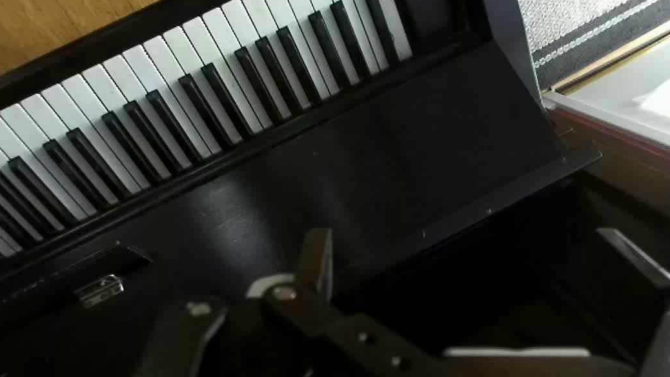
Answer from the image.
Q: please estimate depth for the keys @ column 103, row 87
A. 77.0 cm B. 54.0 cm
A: B
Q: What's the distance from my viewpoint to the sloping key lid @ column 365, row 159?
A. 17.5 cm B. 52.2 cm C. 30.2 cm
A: B
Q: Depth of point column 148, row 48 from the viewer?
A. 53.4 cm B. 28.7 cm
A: A
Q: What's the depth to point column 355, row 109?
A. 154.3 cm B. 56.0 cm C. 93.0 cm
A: B
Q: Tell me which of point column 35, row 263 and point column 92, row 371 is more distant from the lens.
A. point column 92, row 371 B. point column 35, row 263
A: B
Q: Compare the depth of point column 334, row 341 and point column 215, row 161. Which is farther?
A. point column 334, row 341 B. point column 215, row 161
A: B
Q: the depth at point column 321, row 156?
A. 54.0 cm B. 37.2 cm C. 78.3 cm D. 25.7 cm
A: A
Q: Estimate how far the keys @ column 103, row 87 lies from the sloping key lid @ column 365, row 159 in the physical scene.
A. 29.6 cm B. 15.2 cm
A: A
